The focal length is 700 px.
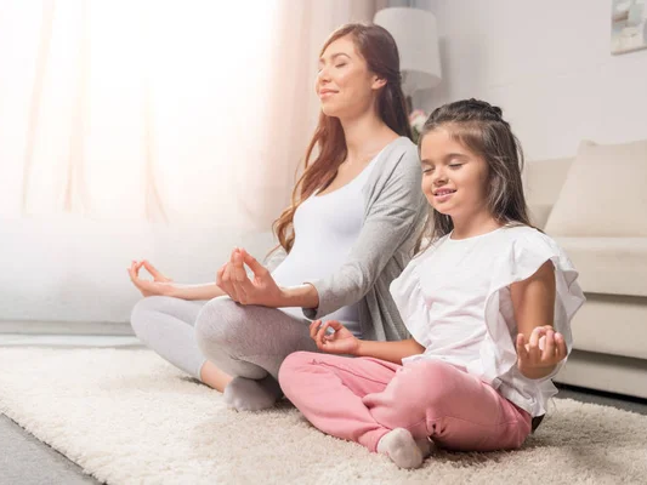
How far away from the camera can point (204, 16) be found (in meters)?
3.00

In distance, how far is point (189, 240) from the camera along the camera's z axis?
3.00 m

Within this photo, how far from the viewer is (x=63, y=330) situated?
108 inches

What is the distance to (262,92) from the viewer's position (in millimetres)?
3196

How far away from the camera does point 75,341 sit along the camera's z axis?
2535 millimetres

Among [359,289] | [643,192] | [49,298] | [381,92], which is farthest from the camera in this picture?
[49,298]

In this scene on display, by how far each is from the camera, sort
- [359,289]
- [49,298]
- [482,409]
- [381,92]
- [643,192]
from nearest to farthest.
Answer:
[482,409]
[359,289]
[381,92]
[643,192]
[49,298]

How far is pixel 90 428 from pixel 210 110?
2.13m

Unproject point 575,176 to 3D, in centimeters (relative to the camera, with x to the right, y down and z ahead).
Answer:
(89, -23, 249)

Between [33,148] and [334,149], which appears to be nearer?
[334,149]

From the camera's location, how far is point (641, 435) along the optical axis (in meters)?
1.23

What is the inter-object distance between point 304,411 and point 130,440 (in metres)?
0.28

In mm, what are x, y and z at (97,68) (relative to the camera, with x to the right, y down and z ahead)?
(-889, -686, 2735)

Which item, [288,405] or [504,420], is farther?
[288,405]

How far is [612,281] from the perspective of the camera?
5.73 feet

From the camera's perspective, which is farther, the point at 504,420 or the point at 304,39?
the point at 304,39

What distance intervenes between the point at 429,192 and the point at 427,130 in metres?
0.11

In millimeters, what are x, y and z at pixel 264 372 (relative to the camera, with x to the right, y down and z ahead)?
(-113, 248, 1326)

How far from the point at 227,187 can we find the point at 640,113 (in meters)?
1.72

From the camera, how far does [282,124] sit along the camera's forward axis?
10.7 feet

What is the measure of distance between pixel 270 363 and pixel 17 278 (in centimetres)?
172

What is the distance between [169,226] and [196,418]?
184 cm

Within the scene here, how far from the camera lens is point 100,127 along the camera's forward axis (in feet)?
9.00
